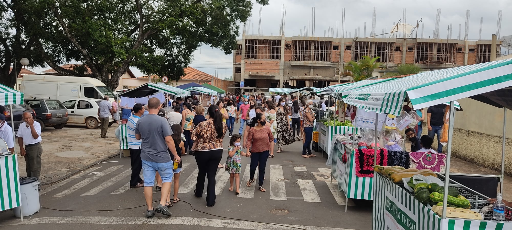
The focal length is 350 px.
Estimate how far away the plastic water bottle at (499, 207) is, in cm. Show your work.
Edge pixels: (499, 193), (499, 220)
Real span ≈ 24.6 cm
Span in pixels = 220 - 193 = 27 px
Distance from the camera = focal length × real span / span in pixels = 350 × 24.6 / 27 = 318.9 cm
